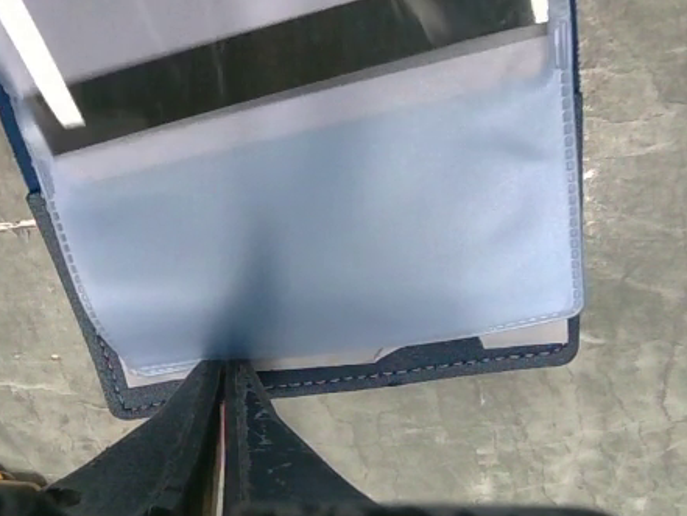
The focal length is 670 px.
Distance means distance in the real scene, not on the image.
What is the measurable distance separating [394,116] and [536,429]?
0.085 m

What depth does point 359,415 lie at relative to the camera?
15.7 centimetres

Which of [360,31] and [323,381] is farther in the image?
[323,381]

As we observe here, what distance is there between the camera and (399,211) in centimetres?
12.2

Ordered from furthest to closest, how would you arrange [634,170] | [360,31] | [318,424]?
[318,424] → [634,170] → [360,31]

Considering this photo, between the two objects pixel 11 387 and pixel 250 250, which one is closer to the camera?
pixel 250 250

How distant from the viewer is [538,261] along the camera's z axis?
126 millimetres

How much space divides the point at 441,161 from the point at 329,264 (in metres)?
0.027

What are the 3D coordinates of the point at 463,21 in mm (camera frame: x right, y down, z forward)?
(18, -36, 109)

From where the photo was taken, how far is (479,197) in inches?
4.75

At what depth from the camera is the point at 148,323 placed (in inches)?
5.27

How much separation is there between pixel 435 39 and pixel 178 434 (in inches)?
2.85

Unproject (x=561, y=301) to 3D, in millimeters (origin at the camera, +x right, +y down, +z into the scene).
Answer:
(40, 8, 131)

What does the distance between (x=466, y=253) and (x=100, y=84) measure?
0.071m

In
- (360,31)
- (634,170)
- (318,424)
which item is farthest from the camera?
(318,424)

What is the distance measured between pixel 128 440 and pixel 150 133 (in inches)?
2.11

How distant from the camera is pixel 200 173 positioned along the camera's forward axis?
0.390ft

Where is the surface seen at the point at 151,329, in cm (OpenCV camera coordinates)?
(-4.0, 1.5, 13.5)

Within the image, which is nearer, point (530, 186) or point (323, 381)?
point (530, 186)

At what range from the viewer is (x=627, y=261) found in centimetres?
14.2

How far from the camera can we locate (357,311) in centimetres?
13.1

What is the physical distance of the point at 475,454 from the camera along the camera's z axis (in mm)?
163

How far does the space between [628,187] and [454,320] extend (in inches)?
1.62
